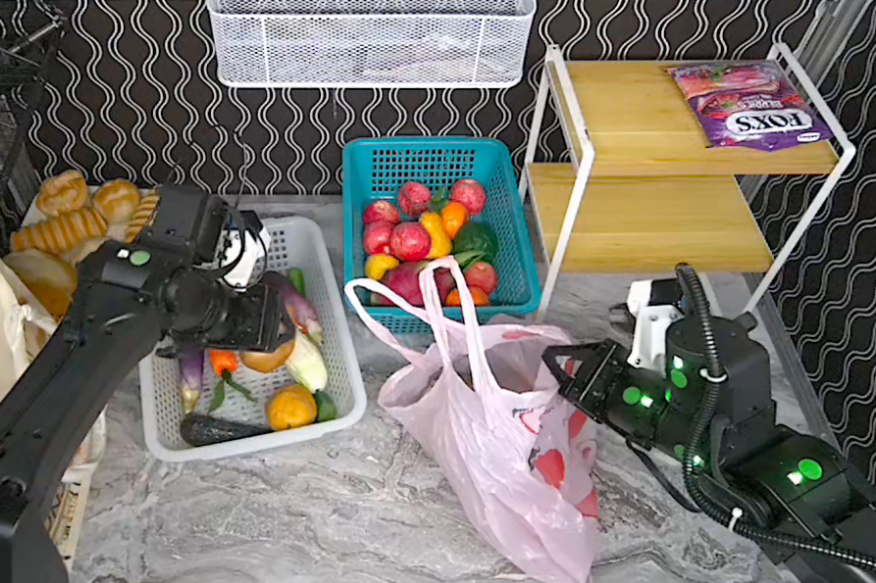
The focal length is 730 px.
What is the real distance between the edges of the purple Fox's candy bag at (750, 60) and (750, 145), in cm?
12.7
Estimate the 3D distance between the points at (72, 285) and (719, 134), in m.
0.874
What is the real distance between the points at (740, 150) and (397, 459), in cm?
54.3
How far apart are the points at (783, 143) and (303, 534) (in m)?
0.708
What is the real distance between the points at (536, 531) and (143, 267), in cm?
50.0
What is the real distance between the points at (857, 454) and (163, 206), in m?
0.942
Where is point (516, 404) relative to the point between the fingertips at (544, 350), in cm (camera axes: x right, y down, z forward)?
-3.7, 4.8, -3.7
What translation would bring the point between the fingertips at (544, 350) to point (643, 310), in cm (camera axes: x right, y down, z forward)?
7.1, -4.4, -6.9
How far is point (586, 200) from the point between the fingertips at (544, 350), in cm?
19.9
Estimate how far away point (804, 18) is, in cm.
100.8
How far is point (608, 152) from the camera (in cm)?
81.3
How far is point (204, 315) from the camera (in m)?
0.688
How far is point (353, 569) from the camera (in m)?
0.860
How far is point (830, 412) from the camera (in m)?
1.032
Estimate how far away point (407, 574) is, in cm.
85.5
